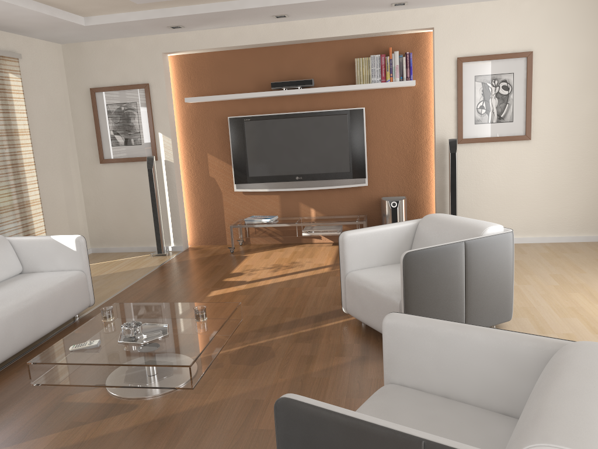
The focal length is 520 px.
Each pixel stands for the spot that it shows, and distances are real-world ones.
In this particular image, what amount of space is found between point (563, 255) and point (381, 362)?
2.91m

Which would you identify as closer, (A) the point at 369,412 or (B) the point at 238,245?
(A) the point at 369,412

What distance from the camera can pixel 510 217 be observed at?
5603 millimetres

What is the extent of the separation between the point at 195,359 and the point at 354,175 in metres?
3.75

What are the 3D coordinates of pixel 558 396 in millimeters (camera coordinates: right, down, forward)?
(662, 439, 1321)

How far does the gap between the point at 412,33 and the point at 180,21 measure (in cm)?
246

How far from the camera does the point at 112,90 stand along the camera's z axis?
6036 millimetres

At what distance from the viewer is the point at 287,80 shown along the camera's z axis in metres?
5.95

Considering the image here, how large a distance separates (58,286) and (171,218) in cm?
248

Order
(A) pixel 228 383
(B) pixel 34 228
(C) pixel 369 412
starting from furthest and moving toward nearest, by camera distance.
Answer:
(B) pixel 34 228 → (A) pixel 228 383 → (C) pixel 369 412

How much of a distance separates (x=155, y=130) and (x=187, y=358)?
13.3 ft

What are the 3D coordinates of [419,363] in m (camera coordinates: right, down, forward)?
(0.47, 0.54, 2.01)

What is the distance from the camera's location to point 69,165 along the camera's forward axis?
6133 mm

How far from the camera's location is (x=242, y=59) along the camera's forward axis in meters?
5.99

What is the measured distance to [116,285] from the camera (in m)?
5.03

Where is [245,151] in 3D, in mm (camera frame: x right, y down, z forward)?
(-630, -857, 6103)

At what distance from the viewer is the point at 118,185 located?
6286mm

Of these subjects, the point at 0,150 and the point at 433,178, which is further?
the point at 433,178

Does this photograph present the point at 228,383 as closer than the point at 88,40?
Yes

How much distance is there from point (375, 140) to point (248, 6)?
6.69ft

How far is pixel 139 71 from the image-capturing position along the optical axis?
19.6ft

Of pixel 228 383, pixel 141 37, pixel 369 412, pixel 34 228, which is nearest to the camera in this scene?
pixel 369 412

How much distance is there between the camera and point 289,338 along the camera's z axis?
3525 millimetres
